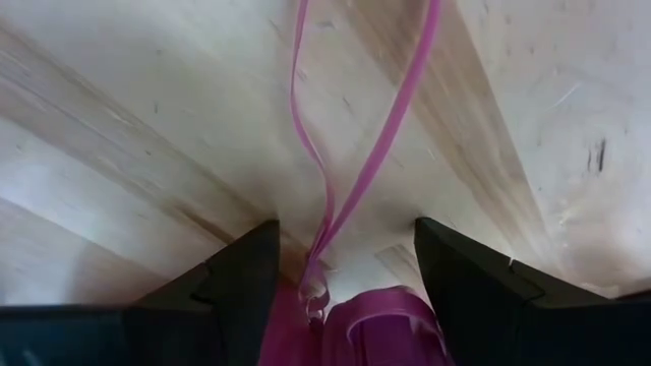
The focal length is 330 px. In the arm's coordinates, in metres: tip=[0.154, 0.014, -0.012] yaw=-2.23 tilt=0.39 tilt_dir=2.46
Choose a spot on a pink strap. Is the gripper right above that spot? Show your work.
Pink strap: pixel (333, 223)
Where the gripper would land: (355, 230)
Offset right in the picture ≈ -0.007 m
Offset up in the picture ≈ 0.004 m
Picture right, in the arm's axes = (cos(yaw), sin(yaw)) = (cos(-2.23), sin(-2.23)) = (-0.612, -0.790)
Picture up, in the arm's axes = (-sin(yaw), cos(yaw)) = (0.790, -0.612)
Move = offset right · picture right + offset up · picture up = -0.007 · (-0.612, -0.790) + 0.004 · (0.790, -0.612) = (0.007, 0.003) m
Target = tip + move = (0.154, 0.014) + (0.007, 0.003) = (0.161, 0.017) m
Length of the move = √(0.007² + 0.003²) = 0.008 m
Lined up (within 0.02 m)? 0.008 < 0.02, so yes
